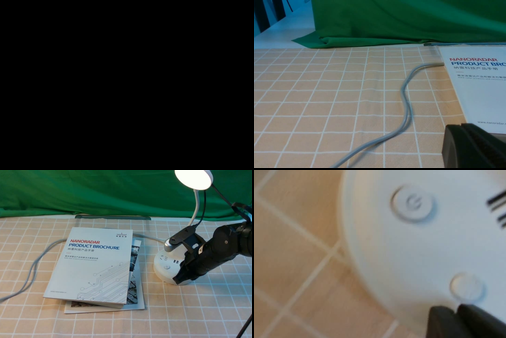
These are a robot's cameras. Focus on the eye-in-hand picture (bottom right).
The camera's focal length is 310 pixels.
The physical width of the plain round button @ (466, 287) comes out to 14 mm.
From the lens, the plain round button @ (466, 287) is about 127 mm away.
